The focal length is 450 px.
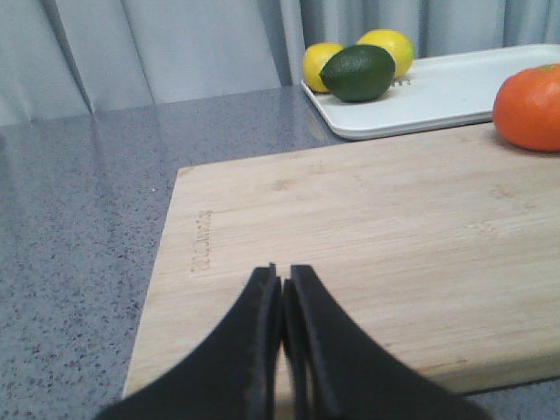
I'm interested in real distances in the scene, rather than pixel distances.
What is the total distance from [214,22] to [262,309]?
1.978 ft

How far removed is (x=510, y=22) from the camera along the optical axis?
0.70 metres

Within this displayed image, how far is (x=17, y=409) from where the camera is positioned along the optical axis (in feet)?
0.63

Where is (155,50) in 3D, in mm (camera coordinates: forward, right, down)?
(632, -176, -227)

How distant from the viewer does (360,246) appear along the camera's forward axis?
24.2cm

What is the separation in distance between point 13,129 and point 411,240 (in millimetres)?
599

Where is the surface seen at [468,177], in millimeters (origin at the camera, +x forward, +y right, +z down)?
(301, 126, -22)

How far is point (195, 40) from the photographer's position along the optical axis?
2.060 feet

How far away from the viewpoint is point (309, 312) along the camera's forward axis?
9.1cm

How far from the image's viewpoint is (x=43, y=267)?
11.54 inches

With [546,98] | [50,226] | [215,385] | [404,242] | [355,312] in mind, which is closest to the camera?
[215,385]

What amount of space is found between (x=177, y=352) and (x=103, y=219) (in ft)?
0.62

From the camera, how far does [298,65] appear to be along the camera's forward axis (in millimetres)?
667

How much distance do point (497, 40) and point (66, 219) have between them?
2.198ft

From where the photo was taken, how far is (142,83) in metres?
0.65

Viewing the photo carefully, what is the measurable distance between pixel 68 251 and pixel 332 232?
0.594 feet

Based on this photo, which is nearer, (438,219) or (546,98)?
(438,219)

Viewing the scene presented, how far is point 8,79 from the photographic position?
2.003ft

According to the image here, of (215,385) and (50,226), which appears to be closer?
(215,385)

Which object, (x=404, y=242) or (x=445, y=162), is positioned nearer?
(x=404, y=242)

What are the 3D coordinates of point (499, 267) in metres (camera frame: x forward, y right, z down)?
(0.214, 0.103, 0.027)

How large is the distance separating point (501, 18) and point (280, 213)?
605mm

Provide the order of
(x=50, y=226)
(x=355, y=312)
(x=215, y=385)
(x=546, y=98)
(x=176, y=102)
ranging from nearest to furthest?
(x=215, y=385), (x=355, y=312), (x=546, y=98), (x=50, y=226), (x=176, y=102)
